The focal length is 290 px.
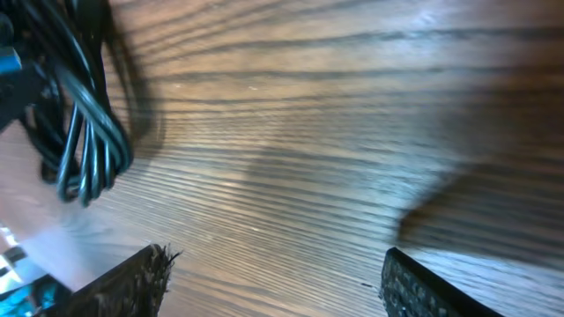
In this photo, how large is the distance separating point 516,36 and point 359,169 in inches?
2.03

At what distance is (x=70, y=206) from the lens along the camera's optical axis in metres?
0.301

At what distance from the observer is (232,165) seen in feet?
0.423

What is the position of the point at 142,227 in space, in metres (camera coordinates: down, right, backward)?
(0.055, -0.107, -0.222)

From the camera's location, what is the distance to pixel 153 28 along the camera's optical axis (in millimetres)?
115

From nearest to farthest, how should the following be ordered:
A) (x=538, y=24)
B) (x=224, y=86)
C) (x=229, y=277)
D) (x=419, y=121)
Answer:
1. (x=538, y=24)
2. (x=419, y=121)
3. (x=224, y=86)
4. (x=229, y=277)

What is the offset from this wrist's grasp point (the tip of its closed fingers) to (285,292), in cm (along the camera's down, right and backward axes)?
(3.9, 0.4, -6.0)

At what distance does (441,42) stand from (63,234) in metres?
0.482

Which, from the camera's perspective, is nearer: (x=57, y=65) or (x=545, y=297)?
(x=545, y=297)

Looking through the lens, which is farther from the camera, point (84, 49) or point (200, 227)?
point (200, 227)

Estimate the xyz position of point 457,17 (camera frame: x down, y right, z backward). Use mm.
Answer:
(-32, 40, -64)

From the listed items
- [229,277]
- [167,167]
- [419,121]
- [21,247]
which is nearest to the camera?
[419,121]

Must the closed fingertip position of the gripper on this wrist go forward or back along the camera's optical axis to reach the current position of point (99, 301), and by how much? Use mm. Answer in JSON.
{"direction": "back", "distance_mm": 36}

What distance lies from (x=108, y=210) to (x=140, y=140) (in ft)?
0.394

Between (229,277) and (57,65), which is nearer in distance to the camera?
(57,65)

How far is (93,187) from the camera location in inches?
6.00

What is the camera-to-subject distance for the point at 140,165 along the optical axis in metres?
0.175

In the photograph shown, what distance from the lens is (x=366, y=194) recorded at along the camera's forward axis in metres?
0.098

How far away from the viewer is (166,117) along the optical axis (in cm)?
13.8

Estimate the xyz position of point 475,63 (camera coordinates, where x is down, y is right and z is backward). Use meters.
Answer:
(-0.022, 0.046, -0.066)

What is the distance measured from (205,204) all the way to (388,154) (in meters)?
0.105

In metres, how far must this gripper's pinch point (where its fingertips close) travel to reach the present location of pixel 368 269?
0.042

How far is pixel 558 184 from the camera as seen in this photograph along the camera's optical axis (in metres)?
0.068

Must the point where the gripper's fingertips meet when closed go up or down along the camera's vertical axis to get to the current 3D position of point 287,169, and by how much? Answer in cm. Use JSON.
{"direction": "up", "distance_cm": 3.0}

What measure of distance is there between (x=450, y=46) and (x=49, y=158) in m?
0.246

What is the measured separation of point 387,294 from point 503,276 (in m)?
0.035

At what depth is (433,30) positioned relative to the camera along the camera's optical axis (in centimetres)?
6.7
